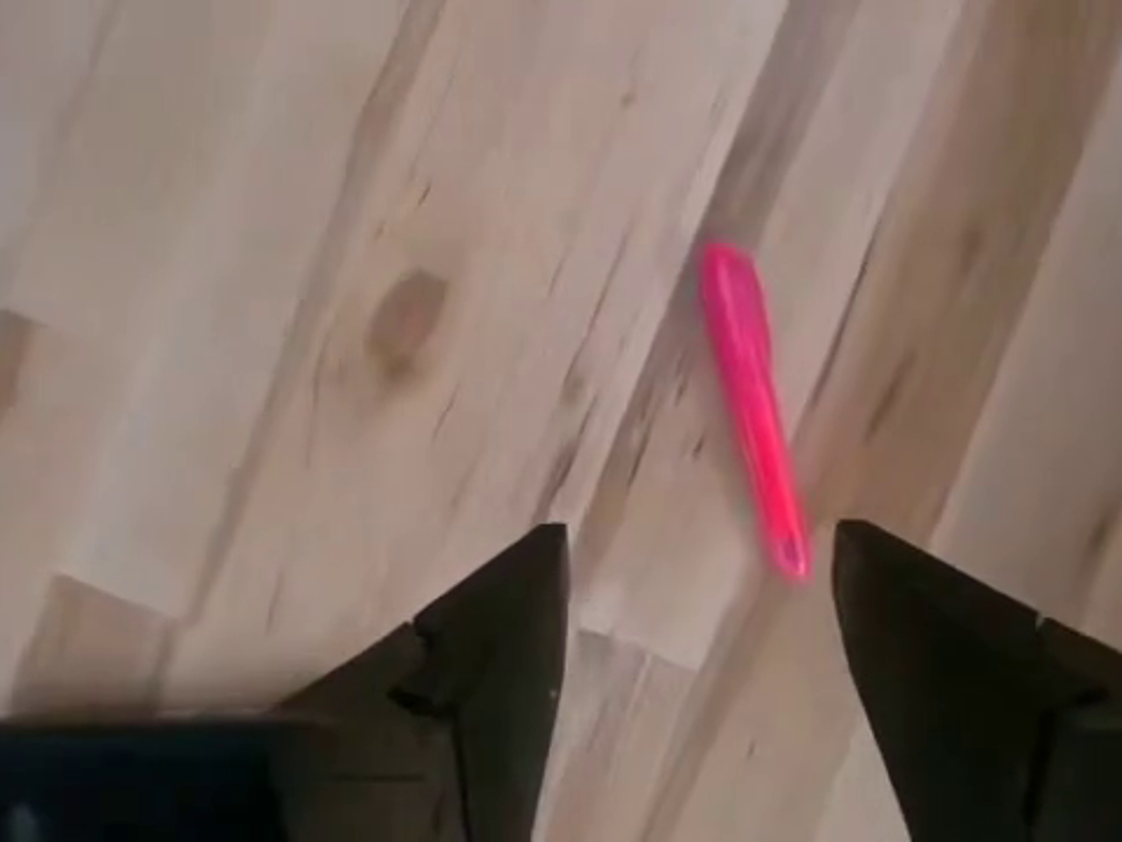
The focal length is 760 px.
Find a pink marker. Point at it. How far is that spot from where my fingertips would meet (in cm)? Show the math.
Where the fingertips would meet: at (713, 551), depth ≈ 10.9 cm
Pink marker: at (753, 440), depth ≈ 19.7 cm
Ahead = object depth - fingertip depth = 19.7 - 10.9 = 8.8 cm
Right of the fingertips ≈ 1.9 cm
Down from the fingertips ≈ -1.4 cm
Total distance = √(ahead² + right² + down²) = √(8.8² + 1.9² + (-1.4)²) = 9.1 cm
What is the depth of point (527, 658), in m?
0.081
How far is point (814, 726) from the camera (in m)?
0.201
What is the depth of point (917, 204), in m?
0.203
